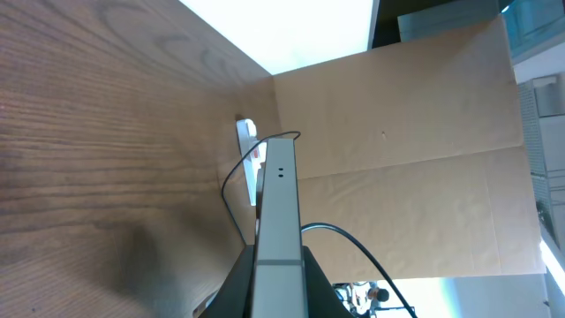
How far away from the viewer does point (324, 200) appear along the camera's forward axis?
1.079 metres

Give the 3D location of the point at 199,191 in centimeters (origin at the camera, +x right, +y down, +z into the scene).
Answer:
(-14.4, 5.4, 48.8)

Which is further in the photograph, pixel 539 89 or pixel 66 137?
pixel 539 89

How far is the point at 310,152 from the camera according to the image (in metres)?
1.090

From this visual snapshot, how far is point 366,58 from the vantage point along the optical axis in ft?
3.351

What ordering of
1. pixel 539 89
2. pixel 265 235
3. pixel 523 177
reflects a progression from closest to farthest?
pixel 265 235, pixel 523 177, pixel 539 89

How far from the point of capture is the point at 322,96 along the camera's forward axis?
1.070m

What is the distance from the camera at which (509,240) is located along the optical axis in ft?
2.993

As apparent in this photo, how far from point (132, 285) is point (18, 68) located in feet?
0.787

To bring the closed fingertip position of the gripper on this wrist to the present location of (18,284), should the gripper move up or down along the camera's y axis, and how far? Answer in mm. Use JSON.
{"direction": "down", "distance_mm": 62}

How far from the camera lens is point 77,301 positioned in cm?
25.7

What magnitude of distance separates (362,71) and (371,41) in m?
0.105

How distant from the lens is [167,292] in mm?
372

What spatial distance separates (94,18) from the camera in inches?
12.90

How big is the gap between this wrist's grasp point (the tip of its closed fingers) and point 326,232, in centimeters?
101.7

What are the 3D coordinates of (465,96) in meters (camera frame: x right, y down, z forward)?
(0.592, -0.205, 0.931)

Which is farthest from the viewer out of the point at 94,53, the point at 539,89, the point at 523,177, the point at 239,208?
the point at 539,89

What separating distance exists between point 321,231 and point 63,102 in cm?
93.5

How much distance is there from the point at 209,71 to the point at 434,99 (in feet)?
2.469

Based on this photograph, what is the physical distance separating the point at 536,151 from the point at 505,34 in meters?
2.812

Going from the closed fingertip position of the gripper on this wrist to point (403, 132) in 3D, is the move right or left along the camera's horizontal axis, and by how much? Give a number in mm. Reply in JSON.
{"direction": "right", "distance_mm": 413}

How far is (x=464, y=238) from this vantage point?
0.949m

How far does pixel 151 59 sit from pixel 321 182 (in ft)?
2.552

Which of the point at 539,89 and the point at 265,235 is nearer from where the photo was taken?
the point at 265,235

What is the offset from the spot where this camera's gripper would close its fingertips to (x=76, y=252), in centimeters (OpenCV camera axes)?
(-19.3, 5.2, 16.8)

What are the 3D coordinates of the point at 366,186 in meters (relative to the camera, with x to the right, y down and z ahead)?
(0.295, 0.099, 1.035)

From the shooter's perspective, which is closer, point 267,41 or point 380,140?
point 267,41
